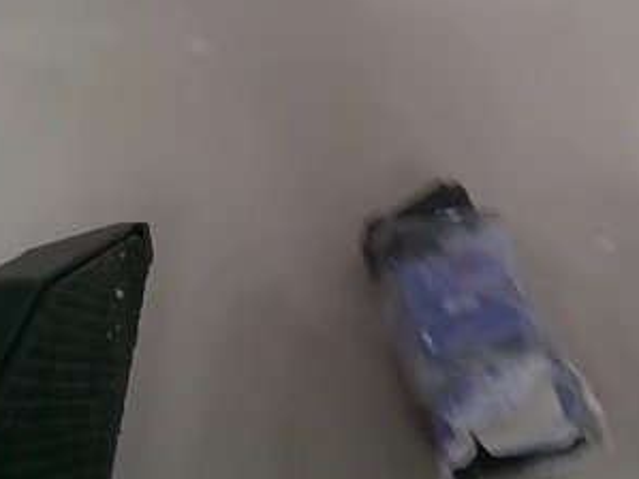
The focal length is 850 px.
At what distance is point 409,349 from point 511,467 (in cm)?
2.0

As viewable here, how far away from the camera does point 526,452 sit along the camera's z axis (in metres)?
0.107

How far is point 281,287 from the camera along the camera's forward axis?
0.398 feet

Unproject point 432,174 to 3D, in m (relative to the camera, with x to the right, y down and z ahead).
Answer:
(0.018, -0.010, 0.132)

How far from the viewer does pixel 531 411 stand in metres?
0.108

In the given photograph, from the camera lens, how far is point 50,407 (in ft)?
0.243

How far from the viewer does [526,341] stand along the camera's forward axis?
0.367 feet

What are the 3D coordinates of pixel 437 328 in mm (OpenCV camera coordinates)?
(16, 12, 114)

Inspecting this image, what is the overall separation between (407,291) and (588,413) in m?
0.029

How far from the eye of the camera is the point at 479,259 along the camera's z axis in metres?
0.118

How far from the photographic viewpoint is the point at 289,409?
4.40 inches

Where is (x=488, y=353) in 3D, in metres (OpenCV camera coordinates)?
(0.022, 0.015, 0.111)

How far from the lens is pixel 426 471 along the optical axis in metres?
0.109

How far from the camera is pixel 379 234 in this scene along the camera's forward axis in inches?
4.87
